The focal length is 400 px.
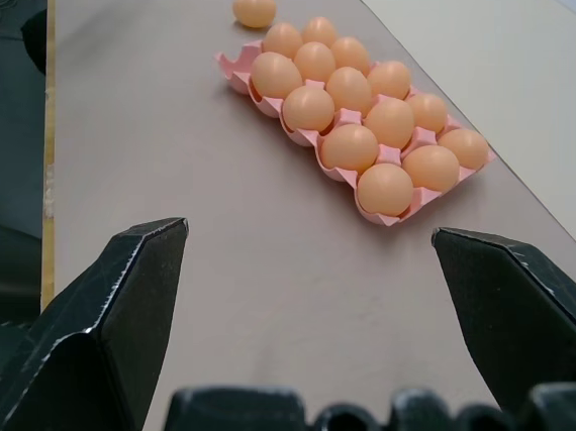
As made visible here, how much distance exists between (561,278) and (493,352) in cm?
2.0

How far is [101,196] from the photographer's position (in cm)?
28.6

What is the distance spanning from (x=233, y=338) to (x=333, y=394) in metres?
0.06

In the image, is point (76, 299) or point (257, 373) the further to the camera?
point (257, 373)

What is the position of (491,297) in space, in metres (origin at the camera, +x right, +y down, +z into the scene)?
(0.040, 0.016, 0.078)

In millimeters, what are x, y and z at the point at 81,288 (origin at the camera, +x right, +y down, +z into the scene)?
(-33, 12, 63)

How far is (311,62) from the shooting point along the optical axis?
348 mm

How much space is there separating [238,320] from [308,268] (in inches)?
2.31

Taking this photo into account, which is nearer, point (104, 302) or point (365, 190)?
point (104, 302)

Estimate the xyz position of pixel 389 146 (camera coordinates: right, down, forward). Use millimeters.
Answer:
(79, -54, 308)

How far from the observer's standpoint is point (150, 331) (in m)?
0.07

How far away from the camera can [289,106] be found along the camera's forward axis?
0.30 metres

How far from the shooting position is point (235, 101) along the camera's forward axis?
1.225ft

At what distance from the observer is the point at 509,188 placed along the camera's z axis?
34.5cm

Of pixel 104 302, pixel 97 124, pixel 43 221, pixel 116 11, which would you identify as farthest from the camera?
pixel 116 11

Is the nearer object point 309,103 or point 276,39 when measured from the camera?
point 309,103

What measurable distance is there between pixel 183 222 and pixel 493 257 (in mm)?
70

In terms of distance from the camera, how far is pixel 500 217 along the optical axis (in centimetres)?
32.1

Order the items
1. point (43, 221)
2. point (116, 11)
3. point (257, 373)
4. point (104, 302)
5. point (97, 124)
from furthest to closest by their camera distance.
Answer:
point (116, 11) → point (97, 124) → point (43, 221) → point (257, 373) → point (104, 302)

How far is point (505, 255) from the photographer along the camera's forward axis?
7.4 centimetres

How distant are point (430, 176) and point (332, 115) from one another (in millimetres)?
90

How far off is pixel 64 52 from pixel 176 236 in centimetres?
39.6

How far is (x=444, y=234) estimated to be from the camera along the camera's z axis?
10.0 cm
